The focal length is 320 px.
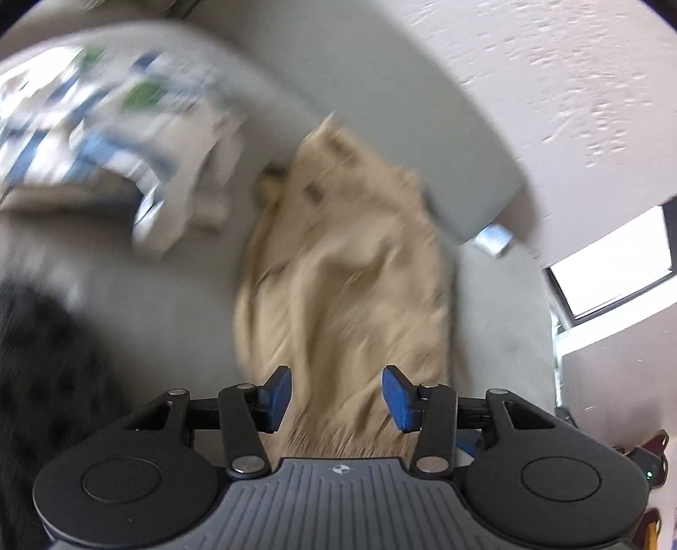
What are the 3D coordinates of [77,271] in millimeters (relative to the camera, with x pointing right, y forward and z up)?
(-175, 153, 19)

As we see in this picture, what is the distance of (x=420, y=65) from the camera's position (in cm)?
49.7

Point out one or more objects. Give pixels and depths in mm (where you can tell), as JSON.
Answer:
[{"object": "window", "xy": [614, 267]}, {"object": "crumpled beige garment", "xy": [339, 271]}, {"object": "grey sofa seat", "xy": [161, 322], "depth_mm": 189}, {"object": "sofa backrest", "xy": [381, 106], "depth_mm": 539}, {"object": "dark fabric mass", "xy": [38, 381]}]

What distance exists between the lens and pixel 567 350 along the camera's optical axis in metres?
1.09

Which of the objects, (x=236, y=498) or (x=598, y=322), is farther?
(x=598, y=322)

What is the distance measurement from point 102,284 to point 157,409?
13.9 centimetres

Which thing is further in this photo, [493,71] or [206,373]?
[493,71]

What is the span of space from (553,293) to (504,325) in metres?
0.71

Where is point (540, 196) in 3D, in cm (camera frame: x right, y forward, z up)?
(54.2, 71.5, 28.5)

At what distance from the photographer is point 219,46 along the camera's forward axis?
1.399 ft

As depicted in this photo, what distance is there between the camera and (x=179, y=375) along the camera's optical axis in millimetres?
184

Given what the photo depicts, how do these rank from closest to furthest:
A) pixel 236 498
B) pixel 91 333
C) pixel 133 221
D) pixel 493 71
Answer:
pixel 236 498 < pixel 91 333 < pixel 133 221 < pixel 493 71

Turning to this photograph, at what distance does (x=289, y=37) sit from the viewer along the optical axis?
0.46 metres

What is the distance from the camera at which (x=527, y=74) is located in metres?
0.51

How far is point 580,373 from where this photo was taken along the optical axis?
110.7 cm

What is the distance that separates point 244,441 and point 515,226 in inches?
36.89

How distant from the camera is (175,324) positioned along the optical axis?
7.75 inches

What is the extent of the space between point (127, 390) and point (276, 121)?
0.42m
